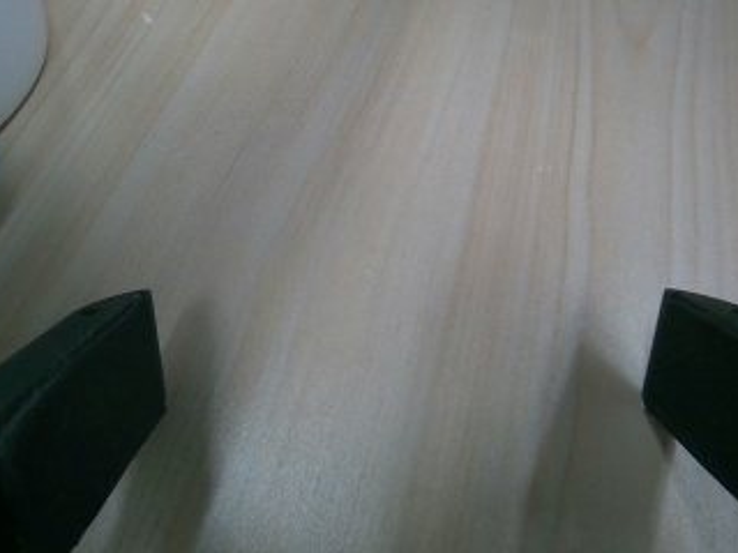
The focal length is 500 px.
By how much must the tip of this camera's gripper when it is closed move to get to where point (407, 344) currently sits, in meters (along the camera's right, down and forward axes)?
(0.002, 0.006, -0.011)

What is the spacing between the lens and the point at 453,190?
0.396ft

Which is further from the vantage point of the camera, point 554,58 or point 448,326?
point 554,58

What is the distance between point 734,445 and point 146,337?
0.086m

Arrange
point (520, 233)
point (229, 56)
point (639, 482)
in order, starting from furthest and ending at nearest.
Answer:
point (229, 56) → point (520, 233) → point (639, 482)

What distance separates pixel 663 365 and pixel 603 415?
0.074ft

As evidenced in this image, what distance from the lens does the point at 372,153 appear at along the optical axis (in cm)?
12.5

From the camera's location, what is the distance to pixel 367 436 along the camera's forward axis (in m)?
0.094

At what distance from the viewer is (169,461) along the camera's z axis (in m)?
0.091

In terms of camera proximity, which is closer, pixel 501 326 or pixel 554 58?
pixel 501 326

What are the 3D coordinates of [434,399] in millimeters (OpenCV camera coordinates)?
(13, 24, 98)

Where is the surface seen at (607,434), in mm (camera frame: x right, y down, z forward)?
(45, 30, 96)

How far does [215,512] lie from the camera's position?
88 mm

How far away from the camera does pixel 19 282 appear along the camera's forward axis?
0.346 ft

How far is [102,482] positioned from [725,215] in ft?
0.457

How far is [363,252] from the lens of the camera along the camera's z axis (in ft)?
0.368

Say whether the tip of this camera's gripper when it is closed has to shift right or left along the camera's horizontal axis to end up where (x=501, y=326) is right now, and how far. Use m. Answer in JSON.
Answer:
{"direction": "right", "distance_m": 0.022}

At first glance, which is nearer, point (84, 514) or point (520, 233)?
point (84, 514)

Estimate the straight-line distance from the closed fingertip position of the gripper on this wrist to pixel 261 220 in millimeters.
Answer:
37

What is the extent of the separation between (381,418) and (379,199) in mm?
51

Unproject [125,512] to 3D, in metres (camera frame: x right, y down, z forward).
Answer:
(-0.043, 0.042, 0.087)

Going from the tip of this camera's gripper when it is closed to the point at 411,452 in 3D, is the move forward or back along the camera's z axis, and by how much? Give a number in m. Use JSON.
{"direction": "back", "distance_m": 0.020}

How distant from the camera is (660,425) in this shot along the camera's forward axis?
0.098 metres

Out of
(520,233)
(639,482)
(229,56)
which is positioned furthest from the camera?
(229,56)

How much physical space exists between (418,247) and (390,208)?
12 mm

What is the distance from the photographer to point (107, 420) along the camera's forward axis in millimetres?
70

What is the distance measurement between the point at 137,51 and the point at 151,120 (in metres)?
0.027
